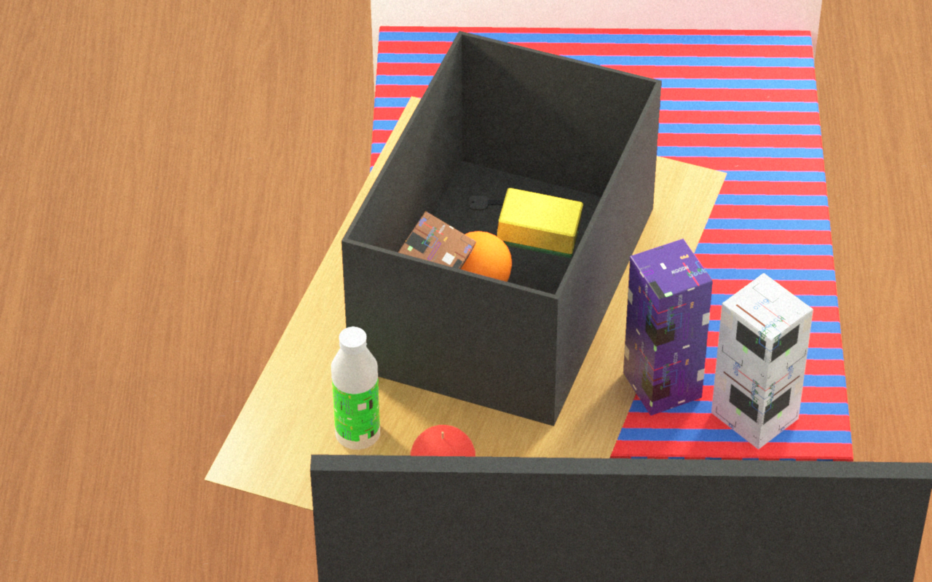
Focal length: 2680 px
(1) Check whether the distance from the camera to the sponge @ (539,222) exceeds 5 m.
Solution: no
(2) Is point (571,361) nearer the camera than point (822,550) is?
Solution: no
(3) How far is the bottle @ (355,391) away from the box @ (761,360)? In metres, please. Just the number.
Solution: 0.46
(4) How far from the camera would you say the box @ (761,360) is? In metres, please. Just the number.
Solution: 3.00
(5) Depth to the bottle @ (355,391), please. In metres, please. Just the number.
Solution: 3.03
